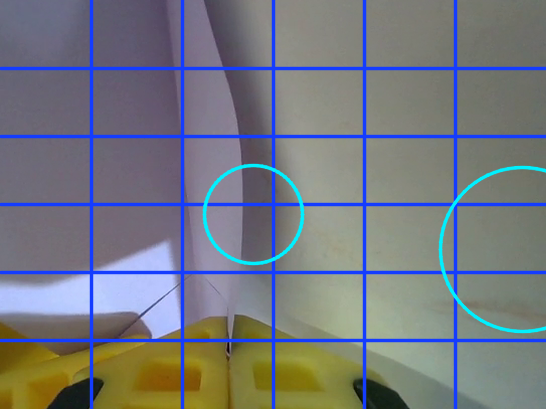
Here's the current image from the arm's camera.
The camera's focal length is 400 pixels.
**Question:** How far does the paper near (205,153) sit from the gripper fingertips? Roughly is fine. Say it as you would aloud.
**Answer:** Four centimetres.

